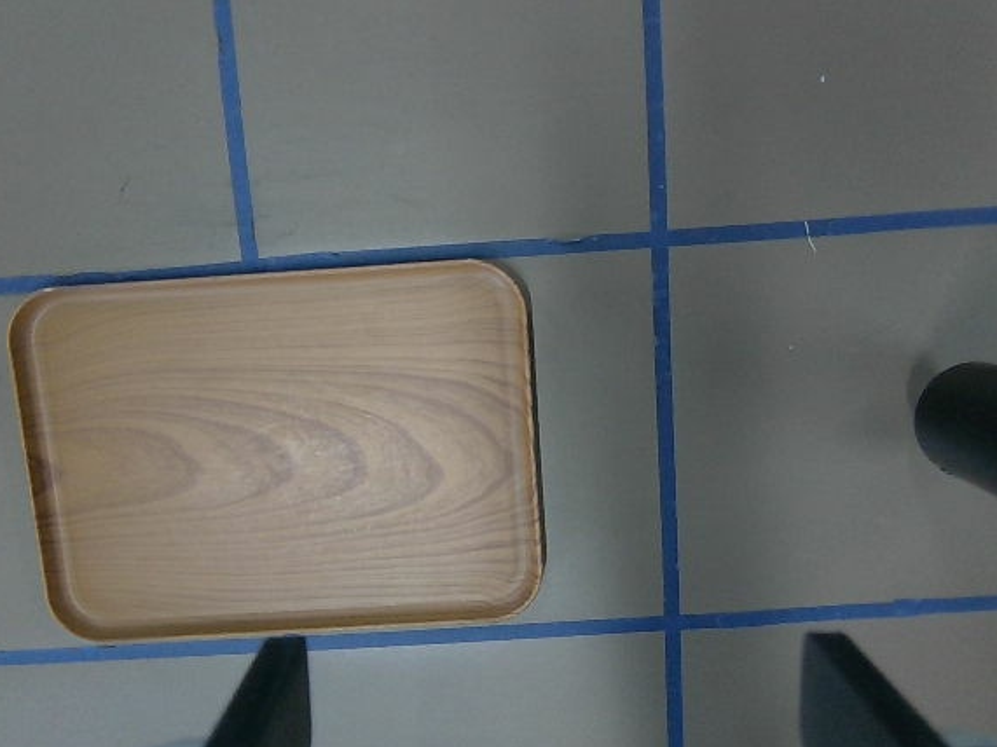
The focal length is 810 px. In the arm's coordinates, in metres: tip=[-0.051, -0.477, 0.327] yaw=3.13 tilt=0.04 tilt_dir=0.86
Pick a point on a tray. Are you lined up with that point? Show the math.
Tray: pixel (269, 452)
Going straight down, the gripper lands at: (521, 384)
Gap right in the image ≈ -0.156 m
Gap up in the image ≈ -0.042 m
Image right, in the arm's axes = (cos(yaw), sin(yaw)) = (cos(3.13), sin(3.13)) = (-1.000, 0.012)
Image up, in the arm's axes = (-sin(yaw), cos(yaw)) = (-0.012, -1.000)
Move = gap right · image right + gap up · image up = -0.156 · (-1.000, 0.012) + (-0.042) · (-0.012, -1.000) = (0.157, 0.040) m
New position = tip + move = (-0.051, -0.477) + (0.157, 0.040) = (0.106, -0.437) m
Distance to move = √(0.157² + 0.040²) = 0.162 m
Lined up (within 0.02 m)? 0.162 ≥ 0.02, so no
